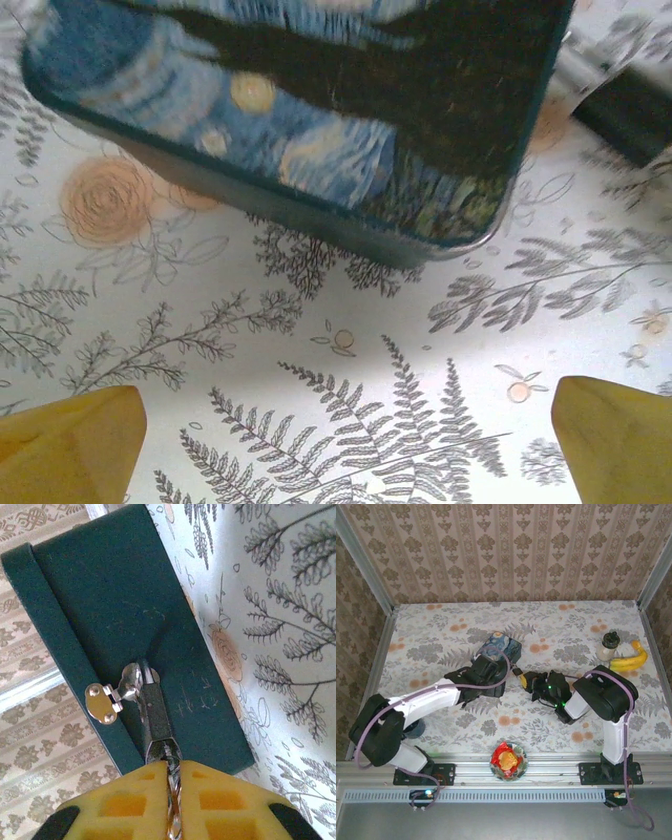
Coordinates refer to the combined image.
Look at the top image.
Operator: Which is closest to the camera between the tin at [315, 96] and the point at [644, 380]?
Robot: tin at [315, 96]
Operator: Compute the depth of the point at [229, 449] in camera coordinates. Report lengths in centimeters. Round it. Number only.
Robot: 16
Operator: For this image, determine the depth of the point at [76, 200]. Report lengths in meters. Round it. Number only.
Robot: 0.17
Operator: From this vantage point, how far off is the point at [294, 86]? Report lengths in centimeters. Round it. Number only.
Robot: 10
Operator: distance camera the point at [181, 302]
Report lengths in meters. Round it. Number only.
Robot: 0.17
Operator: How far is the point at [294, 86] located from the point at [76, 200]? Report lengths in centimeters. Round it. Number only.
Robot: 13
